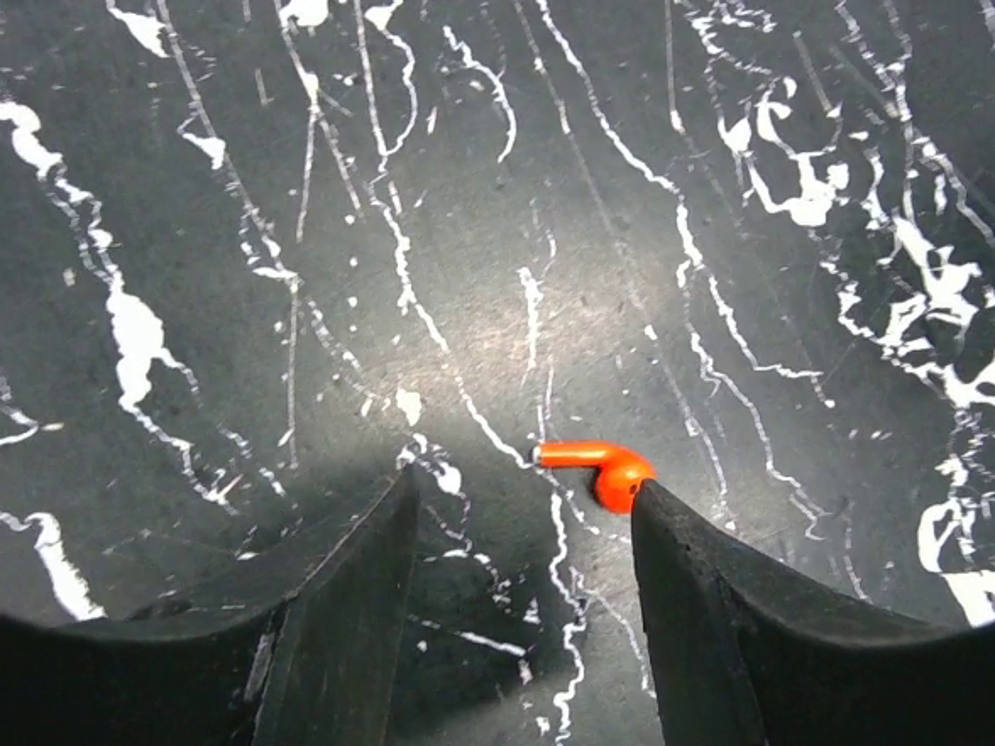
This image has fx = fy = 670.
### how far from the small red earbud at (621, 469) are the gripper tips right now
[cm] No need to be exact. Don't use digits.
four centimetres

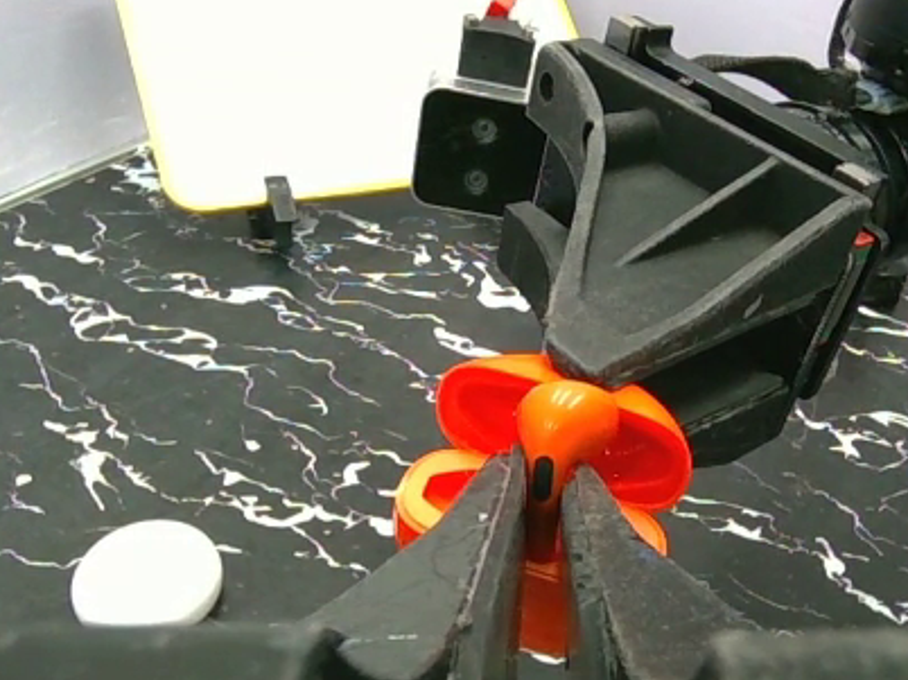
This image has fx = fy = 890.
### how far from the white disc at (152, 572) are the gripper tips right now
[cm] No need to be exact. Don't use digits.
twenty-two centimetres

